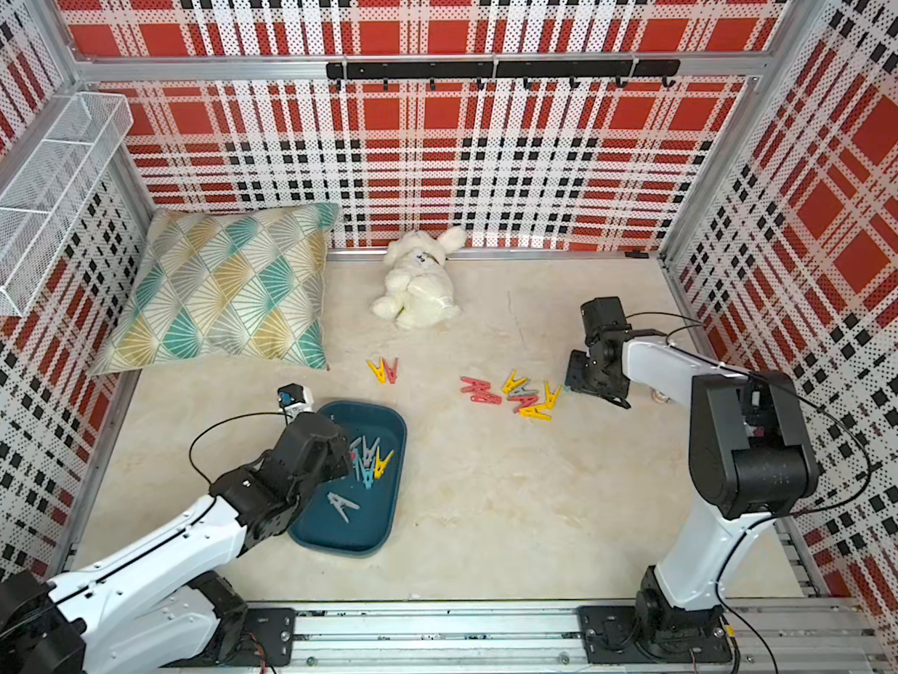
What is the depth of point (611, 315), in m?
0.813
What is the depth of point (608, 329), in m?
0.805
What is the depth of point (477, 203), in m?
1.207
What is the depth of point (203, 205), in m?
1.193
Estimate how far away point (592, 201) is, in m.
1.195
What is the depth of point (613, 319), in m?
0.811
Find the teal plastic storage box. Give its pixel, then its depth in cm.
(360, 516), 86.1 cm
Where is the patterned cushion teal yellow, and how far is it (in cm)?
(235, 283), 95.8 cm
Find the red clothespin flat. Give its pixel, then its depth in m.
(480, 389), 1.005 m
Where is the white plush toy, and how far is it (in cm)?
(418, 294), 104.6 cm
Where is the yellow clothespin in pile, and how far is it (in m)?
(529, 411), 0.971 m
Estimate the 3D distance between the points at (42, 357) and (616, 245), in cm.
119.0
